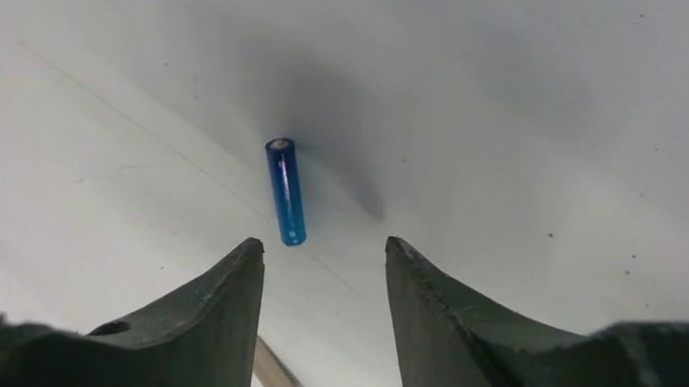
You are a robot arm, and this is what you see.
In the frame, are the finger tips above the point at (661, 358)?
Yes
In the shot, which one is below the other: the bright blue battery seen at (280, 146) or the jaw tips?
The jaw tips
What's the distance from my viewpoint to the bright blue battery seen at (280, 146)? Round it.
Approximately 15 centimetres
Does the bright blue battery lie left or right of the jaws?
Left
